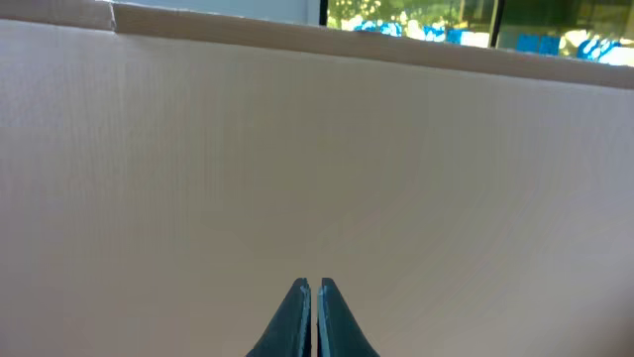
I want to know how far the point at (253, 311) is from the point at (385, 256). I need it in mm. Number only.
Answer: 230
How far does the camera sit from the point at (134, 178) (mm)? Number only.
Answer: 426
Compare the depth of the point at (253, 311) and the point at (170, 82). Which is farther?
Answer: point at (253, 311)
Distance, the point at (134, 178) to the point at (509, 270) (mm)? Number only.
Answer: 609
